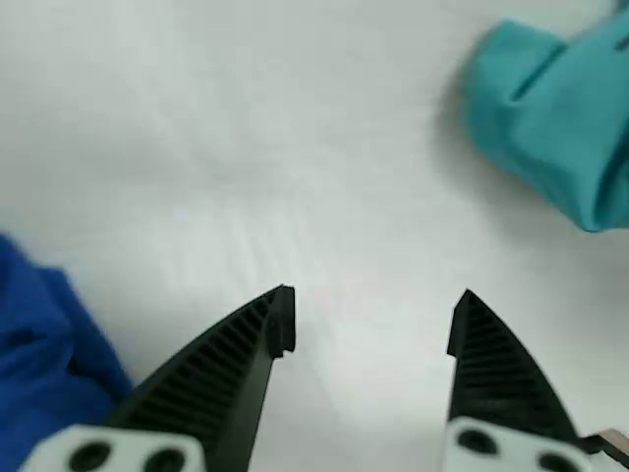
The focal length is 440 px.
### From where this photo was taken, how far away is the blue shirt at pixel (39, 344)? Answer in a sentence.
The depth of the blue shirt at pixel (39, 344) is 18.9 cm.

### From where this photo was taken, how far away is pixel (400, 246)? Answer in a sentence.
The depth of pixel (400, 246) is 20.3 cm.

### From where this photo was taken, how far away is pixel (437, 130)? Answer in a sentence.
The depth of pixel (437, 130) is 18.1 cm.

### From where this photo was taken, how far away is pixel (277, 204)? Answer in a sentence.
The depth of pixel (277, 204) is 19.4 cm.

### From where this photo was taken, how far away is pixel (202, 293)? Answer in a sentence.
The depth of pixel (202, 293) is 21.2 cm.

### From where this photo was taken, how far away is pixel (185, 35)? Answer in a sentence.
The depth of pixel (185, 35) is 16.7 cm.

